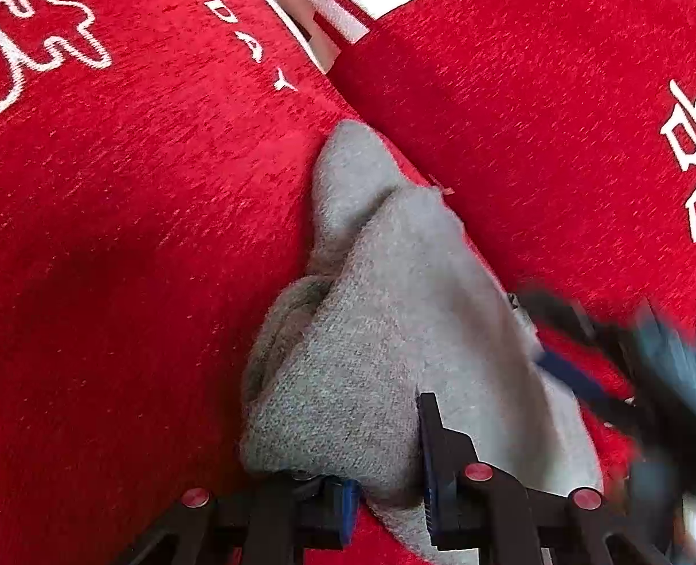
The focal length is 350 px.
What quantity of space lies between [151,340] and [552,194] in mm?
374

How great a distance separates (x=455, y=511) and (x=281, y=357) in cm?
6.3

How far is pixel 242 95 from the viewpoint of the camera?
0.633ft

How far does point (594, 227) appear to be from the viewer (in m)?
0.328

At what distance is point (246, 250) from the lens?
0.472ft

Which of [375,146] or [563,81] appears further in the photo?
[563,81]

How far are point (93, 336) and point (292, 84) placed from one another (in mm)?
251

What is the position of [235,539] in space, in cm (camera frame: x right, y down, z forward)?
(-2.8, 5.8, 6.3)

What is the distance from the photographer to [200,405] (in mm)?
99

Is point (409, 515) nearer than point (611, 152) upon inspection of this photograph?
Yes

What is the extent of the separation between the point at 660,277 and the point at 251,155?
1.650 feet

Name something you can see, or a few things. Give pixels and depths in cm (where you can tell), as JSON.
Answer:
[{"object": "small grey knit garment", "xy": [389, 334]}, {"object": "red sofa seat", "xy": [102, 208], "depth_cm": 10.2}]

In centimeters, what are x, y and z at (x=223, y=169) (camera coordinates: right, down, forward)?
(-6.0, -5.5, 15.7)

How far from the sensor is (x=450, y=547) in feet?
0.201

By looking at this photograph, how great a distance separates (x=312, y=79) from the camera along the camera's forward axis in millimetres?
305

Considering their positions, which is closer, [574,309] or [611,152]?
[574,309]

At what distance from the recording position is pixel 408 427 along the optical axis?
97mm

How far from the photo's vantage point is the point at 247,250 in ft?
0.473
